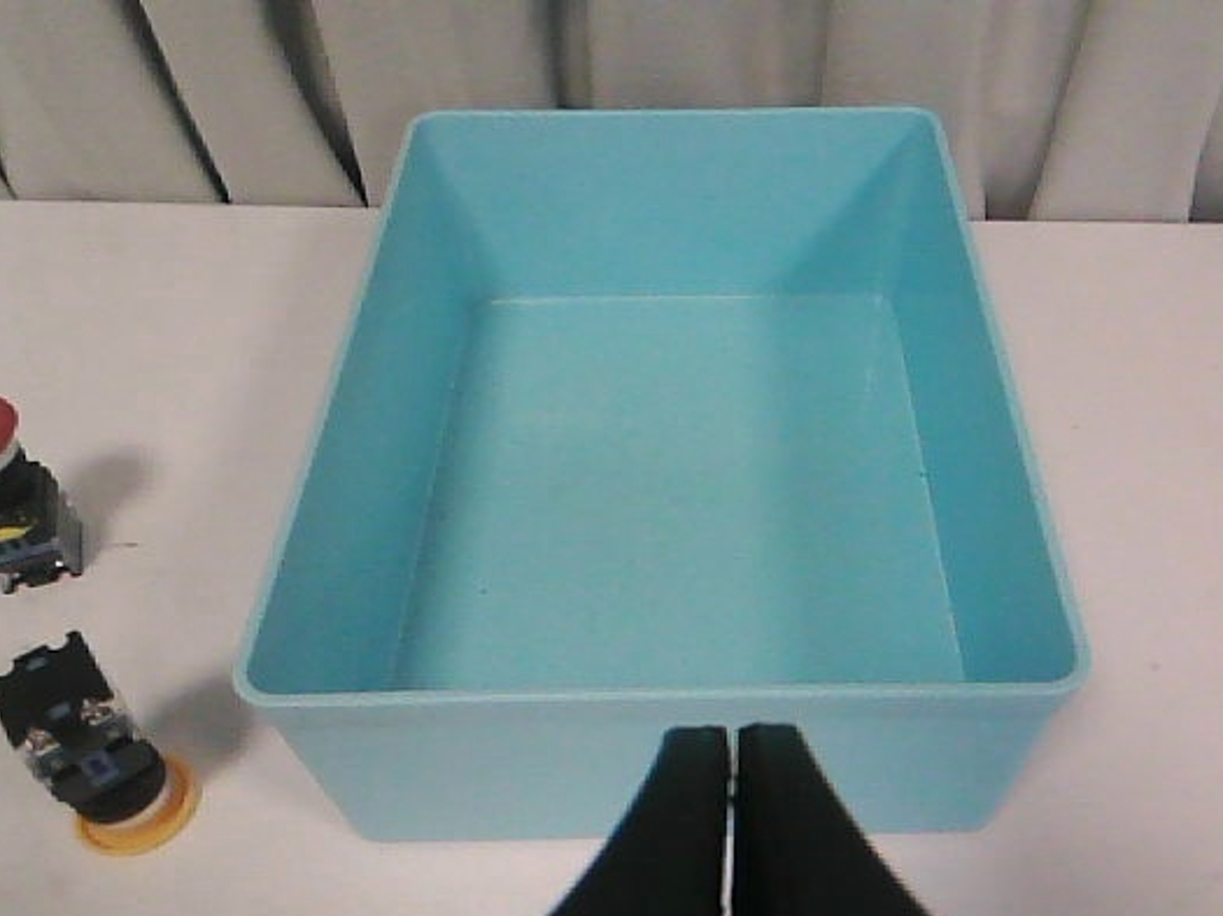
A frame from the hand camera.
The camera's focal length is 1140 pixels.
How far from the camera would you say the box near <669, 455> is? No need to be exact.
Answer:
51 cm
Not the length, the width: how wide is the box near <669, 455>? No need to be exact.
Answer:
23 cm
